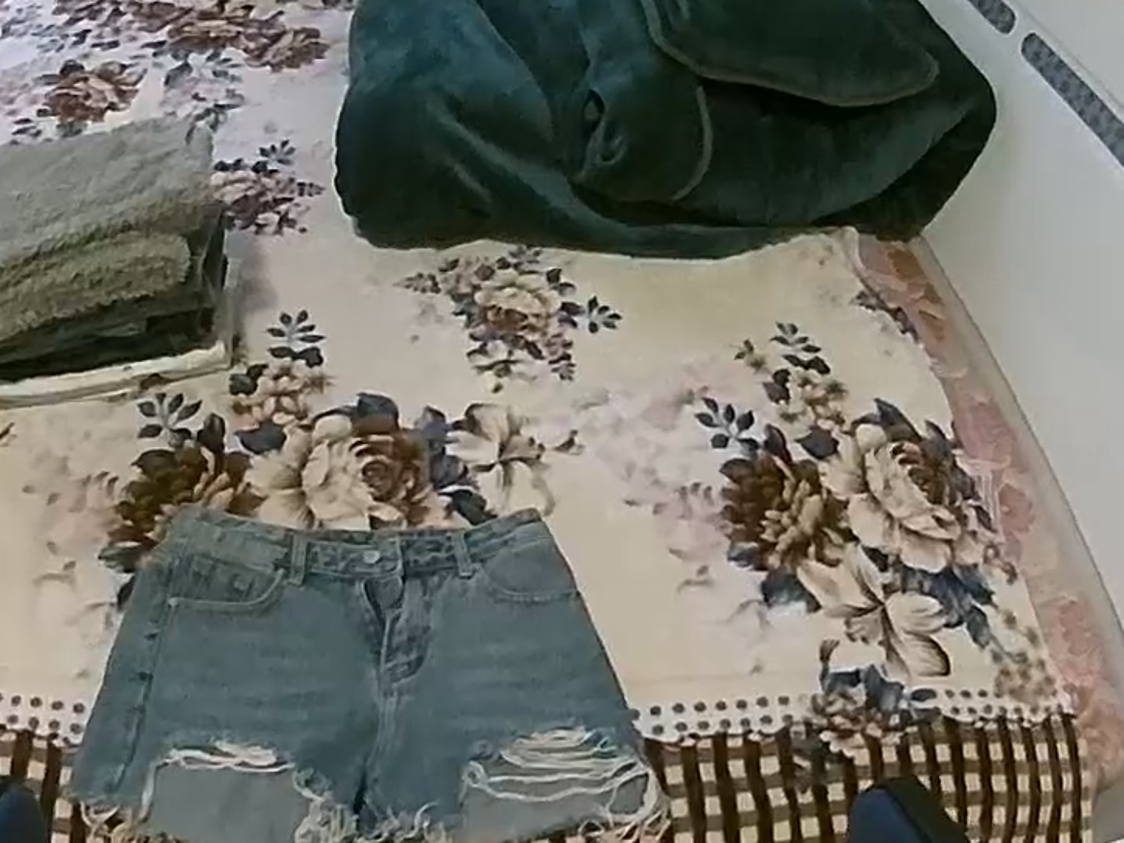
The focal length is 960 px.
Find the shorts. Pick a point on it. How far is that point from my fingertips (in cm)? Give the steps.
Where the fingertips would meet: pixel (451, 772), depth ≈ 12.9 cm
Shorts: pixel (309, 704), depth ≈ 80.3 cm
Forward = object depth − fingertip depth = 80.3 − 12.9 = 67.4 cm
Right of the fingertips ≈ -11.6 cm
Down from the fingertips ≈ 13.0 cm
Total distance = √(forward² + right² + down²) = √(67.4² + (-11.6)² + 13.0²) = 69.6 cm
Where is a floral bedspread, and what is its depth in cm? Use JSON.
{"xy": [749, 472], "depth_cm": 99.0}
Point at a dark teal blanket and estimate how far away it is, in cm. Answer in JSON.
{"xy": [663, 59], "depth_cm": 103.5}
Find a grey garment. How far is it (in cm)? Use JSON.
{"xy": [42, 235], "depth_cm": 81.5}
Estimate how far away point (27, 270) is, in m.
0.821
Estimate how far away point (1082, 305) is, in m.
0.977
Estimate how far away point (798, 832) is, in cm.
76.7
